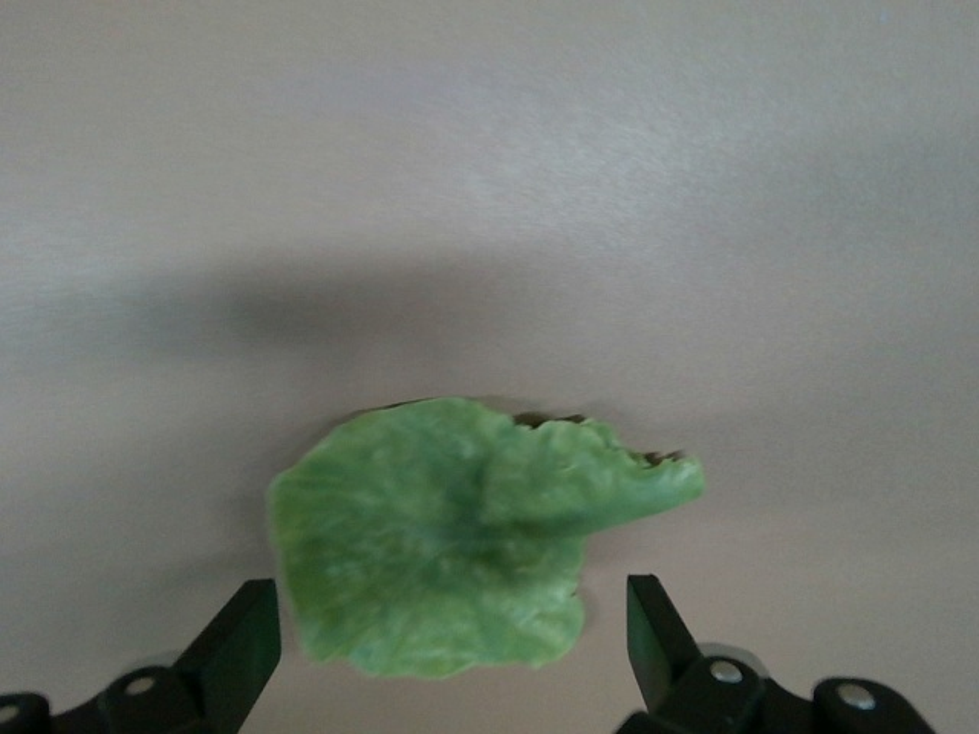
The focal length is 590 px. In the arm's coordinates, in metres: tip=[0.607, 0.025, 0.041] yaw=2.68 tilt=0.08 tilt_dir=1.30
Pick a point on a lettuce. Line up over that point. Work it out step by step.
Lettuce: pixel (430, 528)
Spot straight below the gripper: (459, 516)
Gap right in the picture ≈ -0.010 m
Gap up in the picture ≈ -0.005 m
Picture right, in the arm's axes = (cos(yaw), sin(yaw)) = (cos(2.68), sin(2.68)) = (-0.895, 0.445)
Picture up, in the arm's axes = (-sin(yaw), cos(yaw)) = (-0.445, -0.895)
Move = gap right · picture right + gap up · picture up = -0.010 · (-0.895, 0.445) + (-0.005) · (-0.445, -0.895) = (0.011, 0.000) m
Goal = tip + move = (0.607, 0.025) + (0.011, 0.000) = (0.618, 0.025) m
Distance to move = √(0.011² + 0.000²) = 0.011 m
Lined up already (within 0.02 m)? 0.011 < 0.02, so yes
